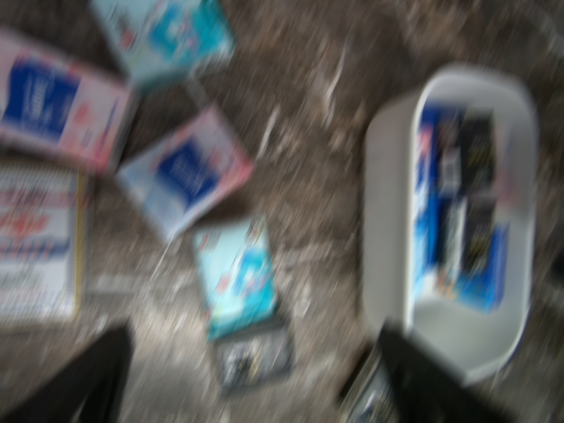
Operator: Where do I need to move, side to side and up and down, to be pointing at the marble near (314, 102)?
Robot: Right: 49 millimetres, up: 62 millimetres.
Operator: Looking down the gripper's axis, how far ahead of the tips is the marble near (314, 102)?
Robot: 172 millimetres.
